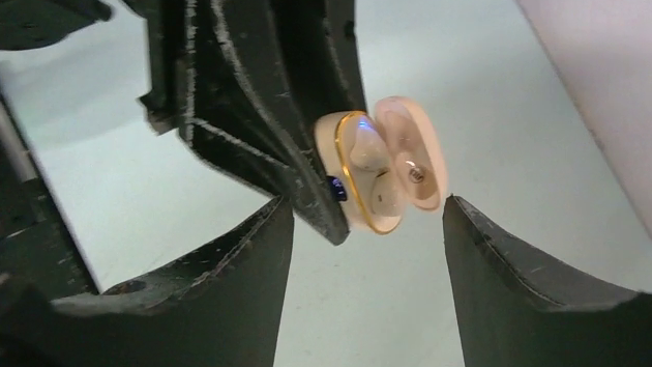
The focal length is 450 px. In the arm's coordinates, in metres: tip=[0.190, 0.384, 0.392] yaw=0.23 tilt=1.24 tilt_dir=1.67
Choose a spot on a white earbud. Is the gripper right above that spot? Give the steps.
White earbud: at (371, 158)
Going straight down, the gripper lands at: (335, 222)
Error right in the image ≈ 0.006 m
Error up in the image ≈ 0.021 m
Image right, in the arm's axes = (cos(yaw), sin(yaw)) = (cos(0.23), sin(0.23)) = (0.974, 0.228)
Image up, in the arm's axes = (-sin(yaw), cos(yaw)) = (-0.228, 0.974)
Move = error right · image right + error up · image up = 0.006 · (0.974, 0.228) + 0.021 · (-0.228, 0.974) = (0.001, 0.022) m
Target = tip + move = (0.190, 0.384) + (0.001, 0.022) = (0.191, 0.406) m
Length of the move = √(0.001² + 0.022²) = 0.022 m
Lined up (within 0.02 m)? 0.022 ≥ 0.02, so no
